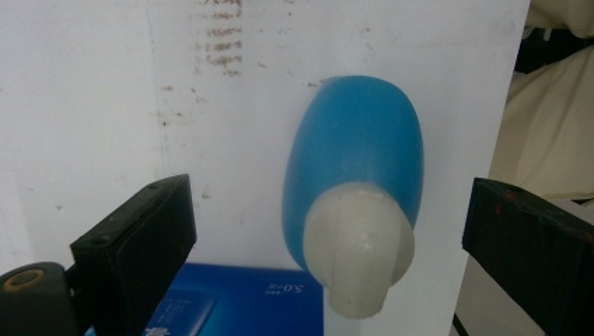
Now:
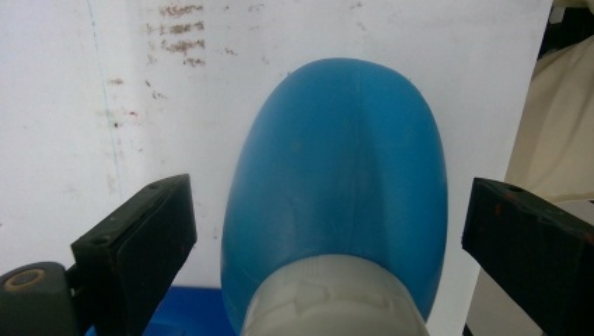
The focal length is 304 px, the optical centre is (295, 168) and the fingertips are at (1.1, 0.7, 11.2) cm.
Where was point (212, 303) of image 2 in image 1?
[241, 278]
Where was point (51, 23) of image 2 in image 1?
[118, 41]
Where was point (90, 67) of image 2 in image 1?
[146, 77]
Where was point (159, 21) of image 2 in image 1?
[205, 40]
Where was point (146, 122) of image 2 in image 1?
[189, 122]
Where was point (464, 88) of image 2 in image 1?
[453, 98]
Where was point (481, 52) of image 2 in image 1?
[466, 68]
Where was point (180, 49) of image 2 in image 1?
[221, 63]
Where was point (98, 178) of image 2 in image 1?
[146, 168]
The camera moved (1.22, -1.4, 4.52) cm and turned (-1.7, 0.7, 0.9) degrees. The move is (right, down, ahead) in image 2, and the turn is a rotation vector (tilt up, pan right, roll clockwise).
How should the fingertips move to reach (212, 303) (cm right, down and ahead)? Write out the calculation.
Match in image 1: (241, 278)
Lens distortion: small
Without the rotation = (241, 278) rotated by (1.7, -0.7, -0.9) degrees = (239, 269)
Shift in y = 269 - 303 = -34 px
Pixels from centre = 269 - 168 = 101 px
Depth = (focal length × move down - pixels from centre × move ahead) / shift = (304 × (-1.4) - 101 × 4.52) / (-34) = (-425.6 - 456.52) / (-34) = -882.12 / (-34) = 25.9 cm
Right of the camera = (x - centre x) × depth / focal length = (212 - 295) × 25.9 / 304 = -7.1 cm
Down from the camera = (y - centre y) × depth / focal length = (303 - 168) × 25.9 / 304 = 11.5 cm
From the fingertips = (right, down, depth) - fingertips = (-7.1, 11.5, 25.9) - (1.1, 0.7, 11.2) = (-8.2, 10.8, 14.7) cm
Between the fingers? no
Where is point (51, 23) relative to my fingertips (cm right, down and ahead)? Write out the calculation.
Match in image 1: (118, 41)
Lens distortion: small
Without the rotation = (118, 41) rotated by (1.7, -0.7, -0.9) degrees = (109, 32)
Shift in x = 109 - 51 = 58 px
Pixels from centre = 109 - 295 = -186 px
Depth = (focal length × move right - pixels from centre × move ahead) / shift = (304 × 1.22 - (-186) × 4.52) / 58 = (370.88 - (-840.72)) / 58 = 1211.6 / 58 = 20.9 cm
Right of the camera ≈ -17.0 cm
Down from the camera ≈ -10.1 cm
From the fingertips = (right, down, depth) - fingertips = (-17.0, -10.1, 20.9) - (1.1, 0.7, 11.2) = (-18.1, -10.8, 9.7) cm
Between the fingers? no
